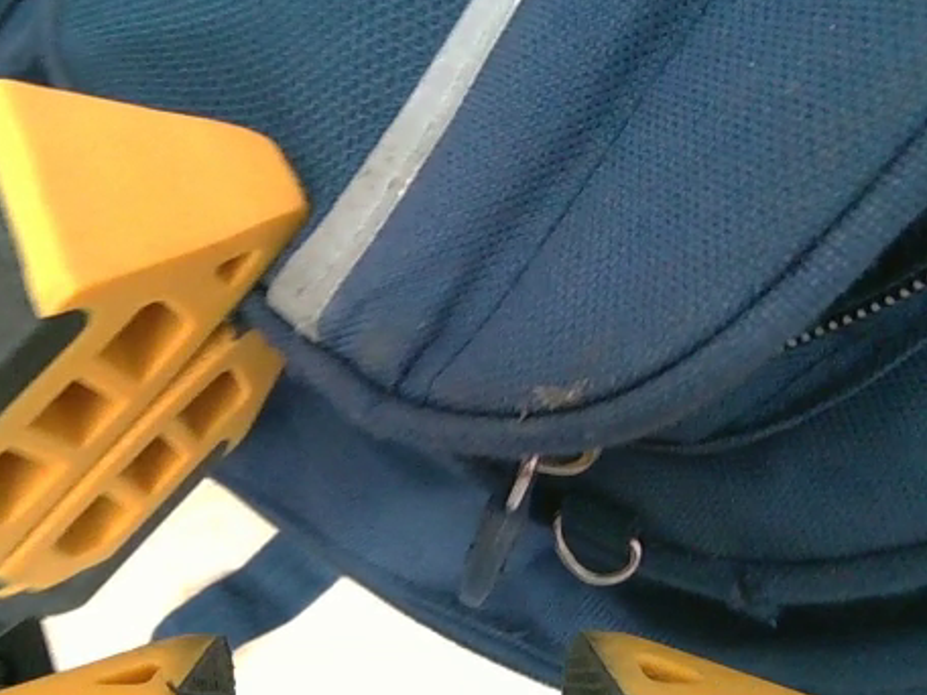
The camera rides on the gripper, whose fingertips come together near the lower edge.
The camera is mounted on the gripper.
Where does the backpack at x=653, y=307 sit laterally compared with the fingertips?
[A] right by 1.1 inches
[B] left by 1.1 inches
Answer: [A] right by 1.1 inches
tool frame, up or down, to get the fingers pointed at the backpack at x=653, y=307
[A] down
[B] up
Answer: [B] up
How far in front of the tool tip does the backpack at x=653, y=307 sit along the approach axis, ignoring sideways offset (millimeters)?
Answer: 13 millimeters
